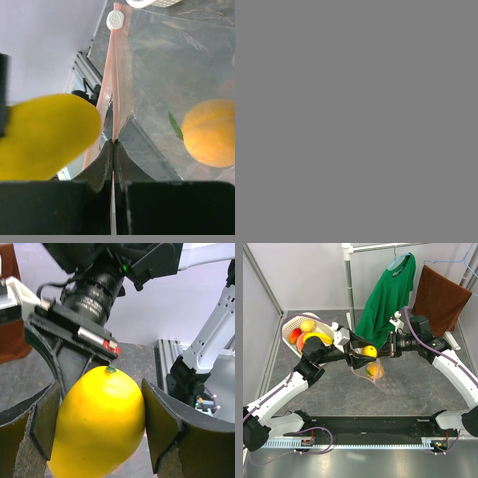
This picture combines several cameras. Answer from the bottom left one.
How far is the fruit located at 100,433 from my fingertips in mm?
43

